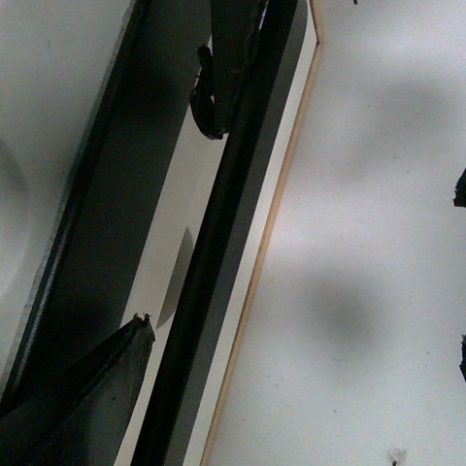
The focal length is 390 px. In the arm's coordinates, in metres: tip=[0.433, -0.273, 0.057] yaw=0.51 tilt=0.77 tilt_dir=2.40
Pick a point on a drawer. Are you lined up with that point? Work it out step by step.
Drawer: at (34, 87)
Going straight down, the gripper lands at: (342, 318)
Offset right in the picture ≈ -0.040 m
Offset up in the picture ≈ 0.041 m
Picture right, in the arm's axes = (cos(yaw), sin(yaw)) = (cos(0.51), sin(0.51)) = (0.873, 0.488)
Picture up, in the arm's axes = (-sin(yaw), cos(yaw)) = (-0.488, 0.873)
Move = offset right * picture right + offset up * picture up = -0.040 * (0.873, 0.488) + 0.041 * (-0.488, 0.873) = (-0.055, 0.016) m
Goal = tip + move = (0.433, -0.273) + (-0.055, 0.016) = (0.378, -0.257) m
Distance to move = sqrt((-0.055)^2 + 0.016^2) = 0.057 m
Lined up (within 0.02 m)? 0.057 >= 0.02, so no
